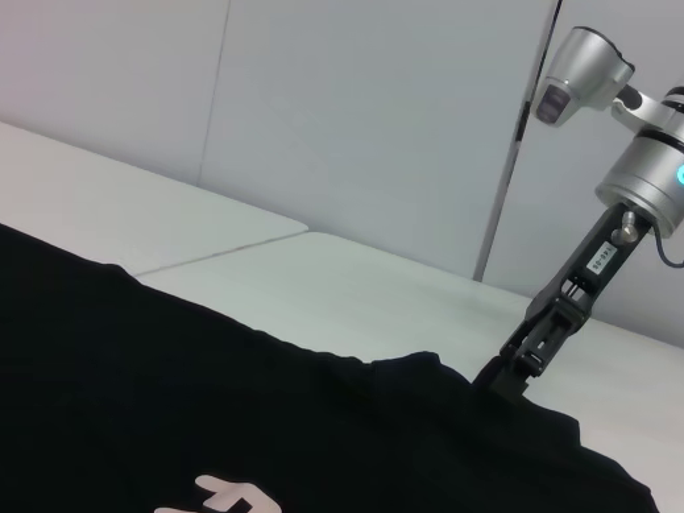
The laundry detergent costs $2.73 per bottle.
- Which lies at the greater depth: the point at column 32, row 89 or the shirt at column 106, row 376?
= point at column 32, row 89
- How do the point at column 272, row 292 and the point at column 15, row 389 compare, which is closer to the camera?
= point at column 15, row 389
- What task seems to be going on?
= Handling or folding black cloth
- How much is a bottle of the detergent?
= A bottle of the detergent costs $2.73.
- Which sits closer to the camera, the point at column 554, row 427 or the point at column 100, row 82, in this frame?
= point at column 554, row 427
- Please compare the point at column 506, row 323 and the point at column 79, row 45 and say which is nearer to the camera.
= point at column 506, row 323
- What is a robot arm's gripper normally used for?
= Grasping and moving objects
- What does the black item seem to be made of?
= Soft fabric
